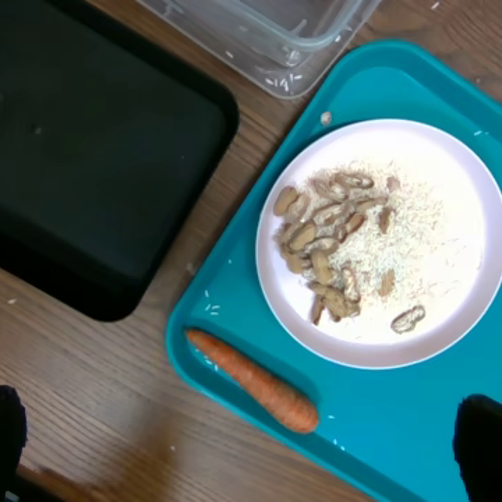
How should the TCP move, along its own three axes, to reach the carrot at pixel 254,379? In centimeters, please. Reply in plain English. In the gripper's own frame, the offset from the fingertips to the carrot at pixel 254,379 is 1 centimeter to the right, 17 centimeters down and 20 centimeters forward.
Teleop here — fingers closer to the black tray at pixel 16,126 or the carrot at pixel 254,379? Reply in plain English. The carrot is the closer one.
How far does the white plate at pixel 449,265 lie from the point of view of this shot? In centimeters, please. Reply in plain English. Roughly 35 centimeters.
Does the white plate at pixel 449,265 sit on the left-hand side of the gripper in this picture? no
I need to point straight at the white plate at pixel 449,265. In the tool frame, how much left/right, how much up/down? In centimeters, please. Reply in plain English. It's 16 centimeters to the right and 9 centimeters down.
